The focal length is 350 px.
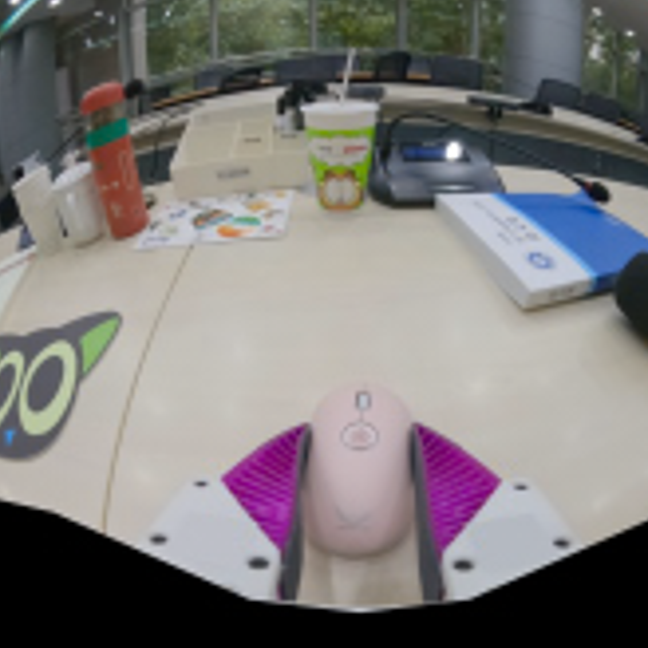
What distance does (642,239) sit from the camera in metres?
0.30

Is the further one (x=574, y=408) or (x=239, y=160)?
(x=239, y=160)

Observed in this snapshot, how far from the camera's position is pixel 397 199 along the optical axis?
41.3 centimetres

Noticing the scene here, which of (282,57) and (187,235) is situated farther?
(282,57)

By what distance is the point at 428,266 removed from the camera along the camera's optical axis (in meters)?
0.33

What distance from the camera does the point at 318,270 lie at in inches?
13.01

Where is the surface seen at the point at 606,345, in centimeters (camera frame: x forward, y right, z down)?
(23.0, 24.7, 2.5)

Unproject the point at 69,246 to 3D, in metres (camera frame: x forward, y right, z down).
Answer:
(0.431, -0.418, -0.112)

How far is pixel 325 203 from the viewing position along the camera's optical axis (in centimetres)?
39.7

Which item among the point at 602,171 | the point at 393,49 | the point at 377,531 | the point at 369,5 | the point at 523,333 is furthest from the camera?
the point at 393,49

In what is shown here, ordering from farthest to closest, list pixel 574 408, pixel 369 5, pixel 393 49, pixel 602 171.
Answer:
1. pixel 393 49
2. pixel 369 5
3. pixel 602 171
4. pixel 574 408

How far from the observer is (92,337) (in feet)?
0.91

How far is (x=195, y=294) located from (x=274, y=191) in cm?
24.2

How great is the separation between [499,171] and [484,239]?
1.142 ft

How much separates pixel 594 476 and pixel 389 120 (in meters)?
1.53

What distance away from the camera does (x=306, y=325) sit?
27.6 cm

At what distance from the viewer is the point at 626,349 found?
0.22m

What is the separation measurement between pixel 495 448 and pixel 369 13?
540.4 cm

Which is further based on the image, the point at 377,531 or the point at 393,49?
the point at 393,49

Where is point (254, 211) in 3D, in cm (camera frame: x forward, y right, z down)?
(43.4, -9.4, -14.6)

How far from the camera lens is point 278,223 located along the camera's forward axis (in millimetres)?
405

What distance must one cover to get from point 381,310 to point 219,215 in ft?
0.91

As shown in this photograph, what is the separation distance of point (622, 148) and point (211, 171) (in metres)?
2.29
